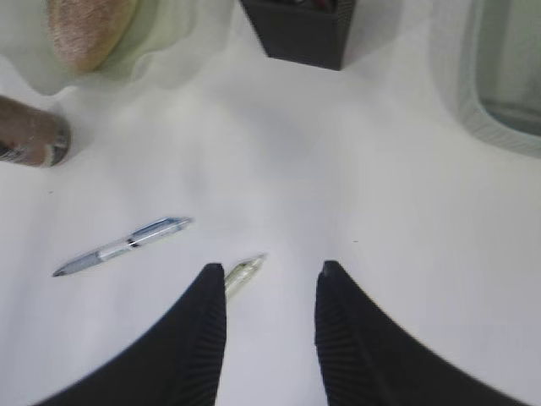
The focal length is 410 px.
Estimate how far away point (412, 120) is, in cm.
36.6
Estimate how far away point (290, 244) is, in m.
0.377
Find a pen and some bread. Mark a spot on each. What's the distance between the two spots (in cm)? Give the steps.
Pen: pixel (167, 226), depth ≈ 39.1 cm
Bread: pixel (87, 29), depth ≈ 37.2 cm
Offset across the image ≈ 18.9 cm
Depth offset = 39.1 − 37.2 = 1.9 cm
Total distance = √(offset across the image² + depth offset²) = √(18.9² + 1.9²) = 19.0 cm
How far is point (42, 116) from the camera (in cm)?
39.2
